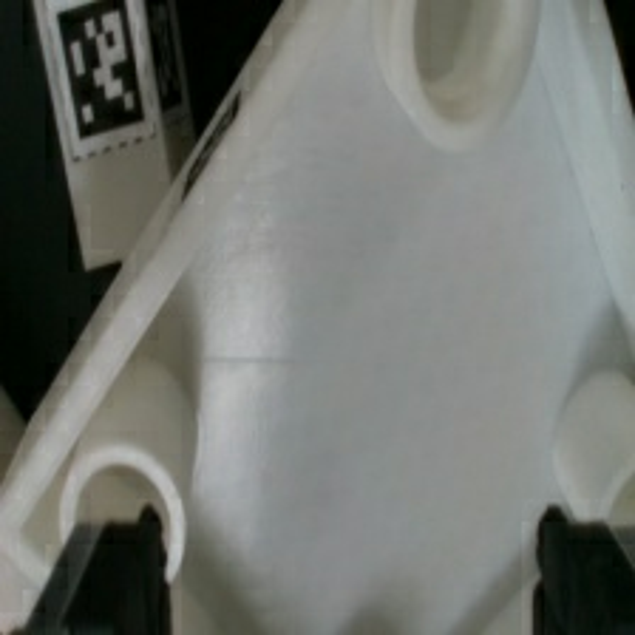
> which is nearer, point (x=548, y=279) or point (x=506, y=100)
I'd say point (x=506, y=100).
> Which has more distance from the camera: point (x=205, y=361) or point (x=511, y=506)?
Point (x=511, y=506) sits farther back.
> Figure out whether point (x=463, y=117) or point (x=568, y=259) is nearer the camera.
point (x=463, y=117)
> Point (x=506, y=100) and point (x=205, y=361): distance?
Best guess: 10.2 cm.
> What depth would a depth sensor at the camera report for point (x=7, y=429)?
Looks like 16.9 cm.
